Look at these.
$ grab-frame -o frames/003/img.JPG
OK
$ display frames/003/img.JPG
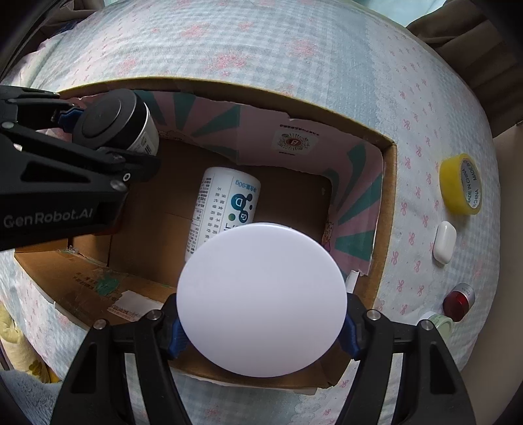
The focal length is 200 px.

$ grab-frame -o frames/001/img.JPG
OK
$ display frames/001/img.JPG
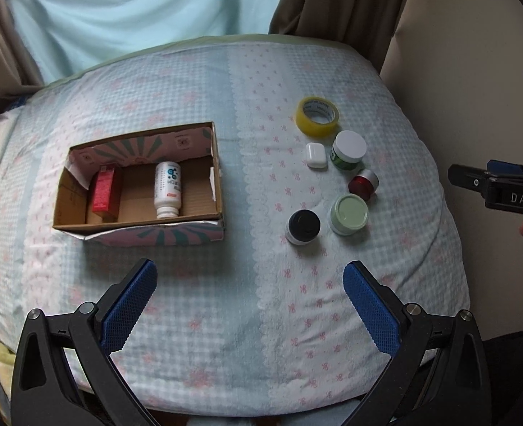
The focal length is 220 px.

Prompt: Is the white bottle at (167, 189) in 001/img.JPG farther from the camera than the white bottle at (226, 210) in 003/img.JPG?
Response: yes

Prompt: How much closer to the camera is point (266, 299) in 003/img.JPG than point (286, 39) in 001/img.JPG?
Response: 53.8 cm

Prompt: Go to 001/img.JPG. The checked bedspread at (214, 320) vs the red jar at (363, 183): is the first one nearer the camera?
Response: yes

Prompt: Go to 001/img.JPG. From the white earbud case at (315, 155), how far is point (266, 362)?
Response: around 39.7 cm

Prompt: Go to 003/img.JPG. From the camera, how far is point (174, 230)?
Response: around 18.2 cm

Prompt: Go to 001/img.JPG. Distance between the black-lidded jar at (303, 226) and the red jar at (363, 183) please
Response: around 15.0 cm

